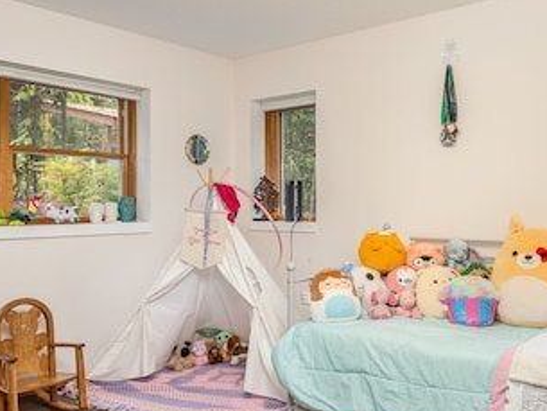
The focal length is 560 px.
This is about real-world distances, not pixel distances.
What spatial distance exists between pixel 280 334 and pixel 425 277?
39.8 inches

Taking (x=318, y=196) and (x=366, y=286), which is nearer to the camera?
(x=366, y=286)

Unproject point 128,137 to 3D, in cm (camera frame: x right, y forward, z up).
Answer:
(-110, 444, 53)

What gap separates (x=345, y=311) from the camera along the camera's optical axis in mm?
3145

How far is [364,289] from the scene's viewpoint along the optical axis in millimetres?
3352

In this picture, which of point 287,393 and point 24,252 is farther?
point 24,252

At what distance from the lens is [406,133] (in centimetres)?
377

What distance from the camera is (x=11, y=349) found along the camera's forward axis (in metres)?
3.41

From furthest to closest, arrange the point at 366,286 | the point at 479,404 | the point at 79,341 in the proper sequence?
the point at 79,341
the point at 366,286
the point at 479,404

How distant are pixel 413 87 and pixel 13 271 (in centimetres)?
284

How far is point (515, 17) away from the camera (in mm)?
3221

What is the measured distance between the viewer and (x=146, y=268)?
434 cm

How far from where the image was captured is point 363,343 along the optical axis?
2780 millimetres

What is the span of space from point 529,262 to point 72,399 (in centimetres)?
284

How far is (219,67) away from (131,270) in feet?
6.06

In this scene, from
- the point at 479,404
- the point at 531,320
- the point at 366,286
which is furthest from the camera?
the point at 366,286

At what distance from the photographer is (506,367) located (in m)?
2.26

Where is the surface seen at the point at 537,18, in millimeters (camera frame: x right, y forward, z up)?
(1542, 3132, 1088)

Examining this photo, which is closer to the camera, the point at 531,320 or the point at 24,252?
the point at 531,320

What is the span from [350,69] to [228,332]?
224cm

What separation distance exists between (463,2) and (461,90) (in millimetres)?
540

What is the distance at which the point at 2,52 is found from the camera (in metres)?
3.58

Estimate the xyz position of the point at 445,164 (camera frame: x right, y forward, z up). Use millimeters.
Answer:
(1132, 3561, 270)
